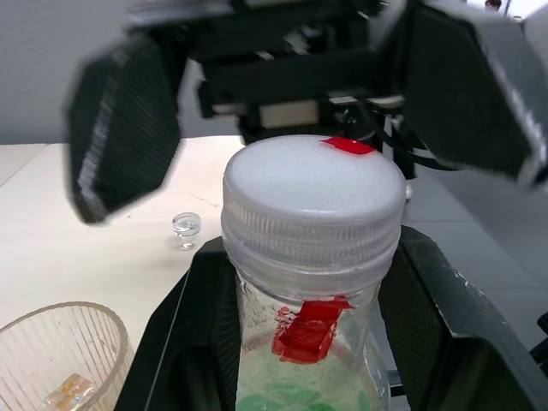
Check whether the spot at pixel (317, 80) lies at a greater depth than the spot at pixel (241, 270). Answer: yes
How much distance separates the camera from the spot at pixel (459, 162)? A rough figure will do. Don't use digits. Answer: seven centimetres
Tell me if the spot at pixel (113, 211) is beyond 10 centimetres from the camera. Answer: no
